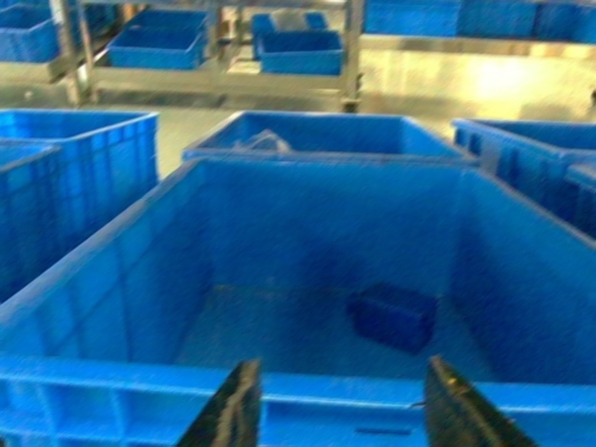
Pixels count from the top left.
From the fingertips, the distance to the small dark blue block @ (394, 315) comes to 39.4 cm.
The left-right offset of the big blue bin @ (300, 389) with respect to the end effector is 0.7 cm to the left.
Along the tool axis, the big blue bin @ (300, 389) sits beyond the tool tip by 5.2 cm.
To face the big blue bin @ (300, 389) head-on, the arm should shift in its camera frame down.
